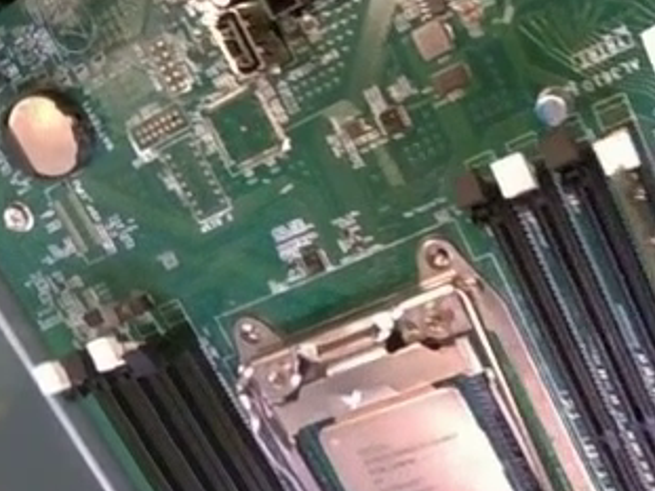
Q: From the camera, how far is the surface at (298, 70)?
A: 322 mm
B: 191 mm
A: B
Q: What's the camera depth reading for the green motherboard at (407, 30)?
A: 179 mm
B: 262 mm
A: A
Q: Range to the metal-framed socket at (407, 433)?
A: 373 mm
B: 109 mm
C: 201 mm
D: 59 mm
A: C
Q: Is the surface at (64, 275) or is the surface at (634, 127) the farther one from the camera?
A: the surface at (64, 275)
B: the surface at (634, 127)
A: A
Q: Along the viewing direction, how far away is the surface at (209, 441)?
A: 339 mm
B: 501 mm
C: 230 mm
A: C
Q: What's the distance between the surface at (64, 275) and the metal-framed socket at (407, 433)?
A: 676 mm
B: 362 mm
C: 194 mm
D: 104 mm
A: D
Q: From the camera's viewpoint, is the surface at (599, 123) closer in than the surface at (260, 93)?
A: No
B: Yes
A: B
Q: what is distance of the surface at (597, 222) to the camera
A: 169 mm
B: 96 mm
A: A
